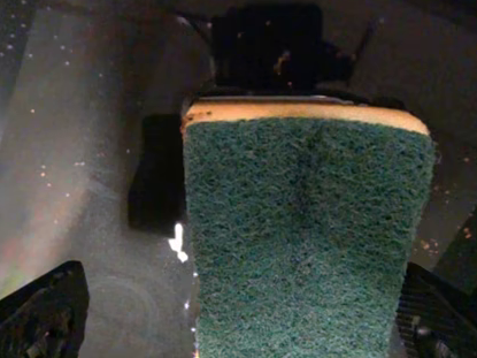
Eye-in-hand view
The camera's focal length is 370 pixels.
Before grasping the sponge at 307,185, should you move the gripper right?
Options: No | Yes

Yes

